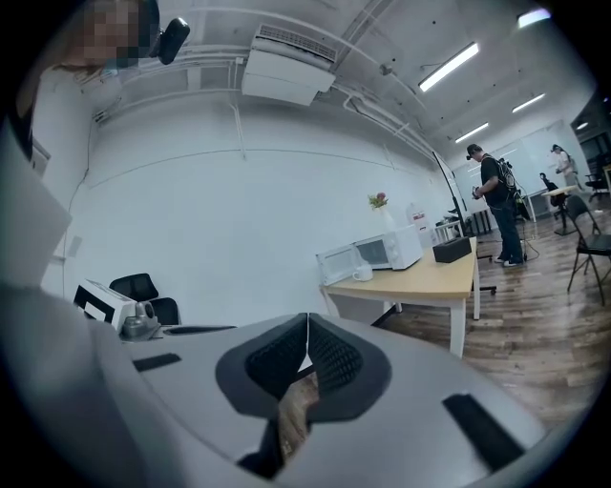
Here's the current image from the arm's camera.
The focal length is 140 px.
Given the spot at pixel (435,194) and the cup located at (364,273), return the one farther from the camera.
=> The spot at pixel (435,194).
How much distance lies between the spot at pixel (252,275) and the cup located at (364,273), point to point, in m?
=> 0.79 meters.
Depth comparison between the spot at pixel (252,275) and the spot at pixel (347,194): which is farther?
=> The spot at pixel (347,194).
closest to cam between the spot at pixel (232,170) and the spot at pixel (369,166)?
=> The spot at pixel (232,170).
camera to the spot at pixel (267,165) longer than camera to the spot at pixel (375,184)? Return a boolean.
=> False
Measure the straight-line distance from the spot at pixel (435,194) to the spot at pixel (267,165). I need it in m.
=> 4.81 meters.
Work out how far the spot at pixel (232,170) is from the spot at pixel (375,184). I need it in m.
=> 1.92 meters.
